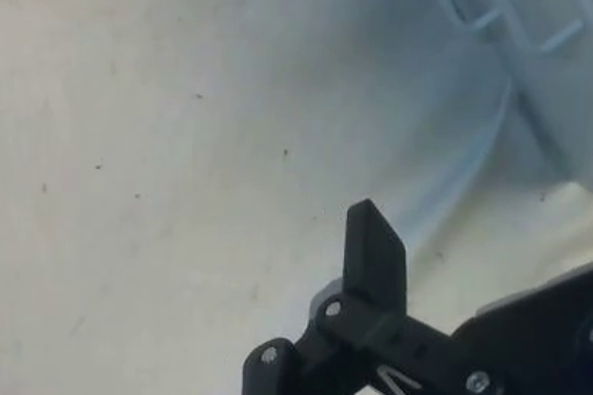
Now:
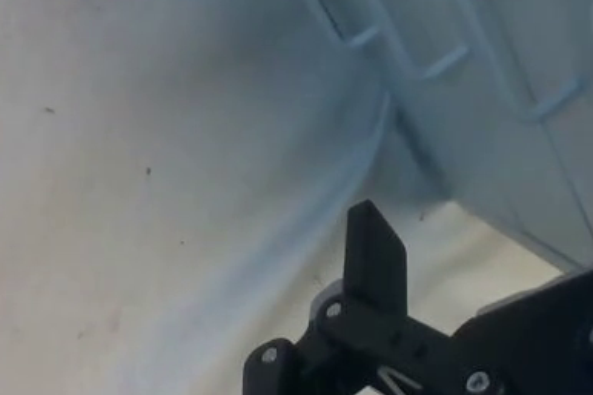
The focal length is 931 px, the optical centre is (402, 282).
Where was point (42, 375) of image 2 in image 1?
[188, 341]
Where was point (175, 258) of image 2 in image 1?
[308, 235]
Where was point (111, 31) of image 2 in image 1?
[252, 22]
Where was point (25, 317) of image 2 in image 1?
[174, 287]
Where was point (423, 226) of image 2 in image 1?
[543, 207]
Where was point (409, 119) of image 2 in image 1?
[530, 101]
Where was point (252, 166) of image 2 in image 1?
[379, 148]
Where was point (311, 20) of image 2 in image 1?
[435, 8]
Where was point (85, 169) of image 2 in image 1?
[228, 151]
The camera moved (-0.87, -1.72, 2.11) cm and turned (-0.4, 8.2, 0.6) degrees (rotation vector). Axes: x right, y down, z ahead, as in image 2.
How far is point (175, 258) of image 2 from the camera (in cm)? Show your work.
In image 1: (308, 235)
Lens distortion: small
Without the rotation = (308, 235) rotated by (0.4, -8.2, -0.6) degrees = (170, 229)
Shift in y = 229 − 258 = -29 px
Pixels from centre = 229 − 282 = -53 px
Depth = (focal length × move down − pixels from centre × move ahead) / shift = (931 × (-1.72) − (-53) × 2.11) / (-29) = (-1601.32 − (-111.83)) / (-29) = -1489.49 / (-29) = 51.4 cm
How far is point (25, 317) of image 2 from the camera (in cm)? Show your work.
In image 1: (174, 287)
Lens distortion: small
Without the rotation = (174, 287) rotated by (0.4, -8.2, -0.6) degrees = (27, 284)
Shift in y = 284 − 317 = -33 px
Pixels from centre = 284 − 282 = 2 px
Depth = (focal length × move down − pixels from centre × move ahead) / shift = (931 × (-1.72) − 2 × 2.11) / (-33) = (-1601.32 − 4.22) / (-33) = -1605.54 / (-33) = 48.7 cm
